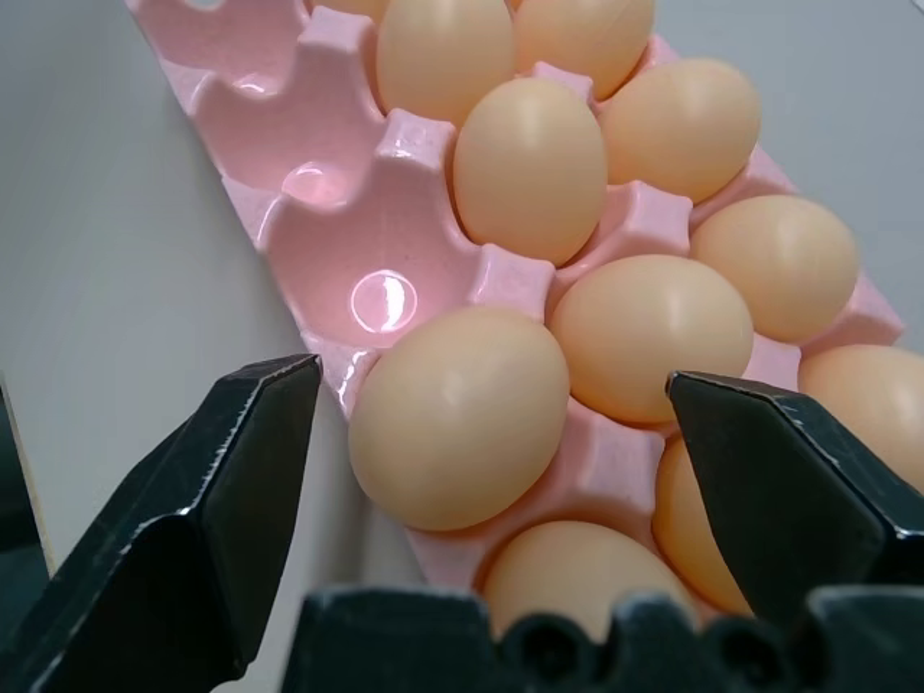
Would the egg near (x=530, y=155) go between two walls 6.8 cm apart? yes
